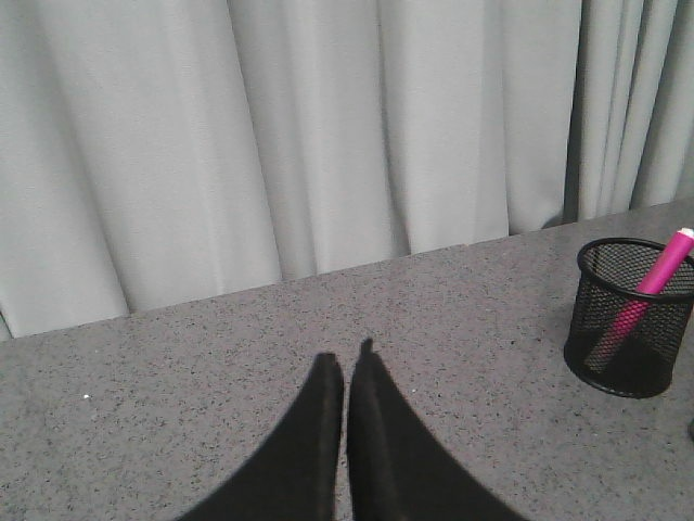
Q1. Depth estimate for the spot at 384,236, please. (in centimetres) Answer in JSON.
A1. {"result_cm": 61.3}

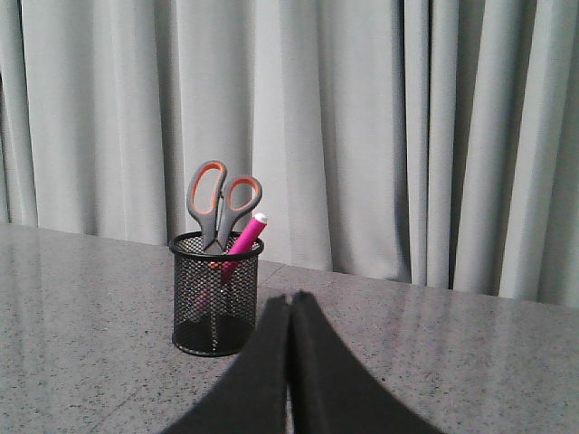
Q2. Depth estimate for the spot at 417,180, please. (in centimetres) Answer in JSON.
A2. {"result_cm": 61.4}

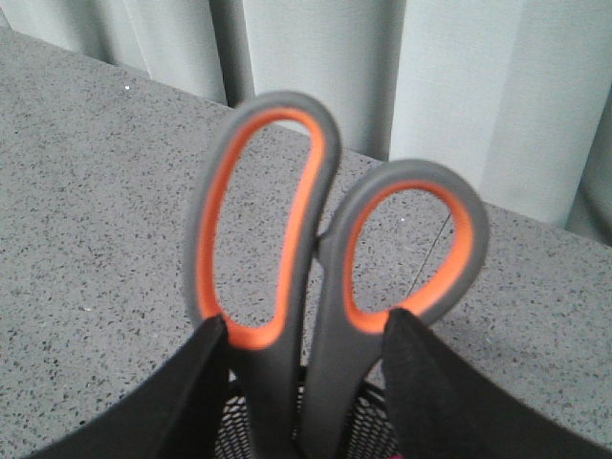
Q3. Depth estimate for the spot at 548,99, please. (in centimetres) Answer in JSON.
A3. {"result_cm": 26.9}

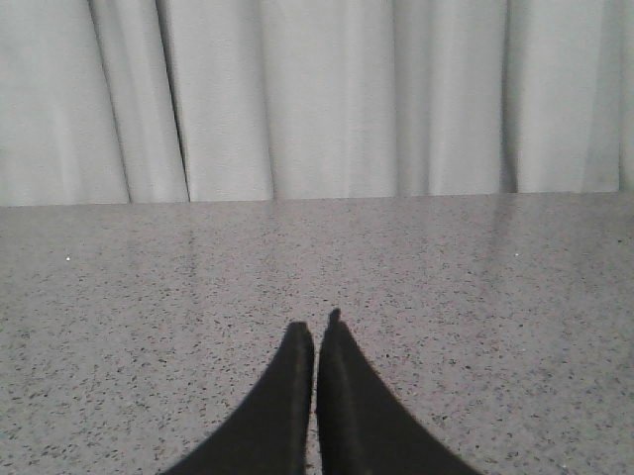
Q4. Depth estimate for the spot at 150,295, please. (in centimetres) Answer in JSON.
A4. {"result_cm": 37.9}

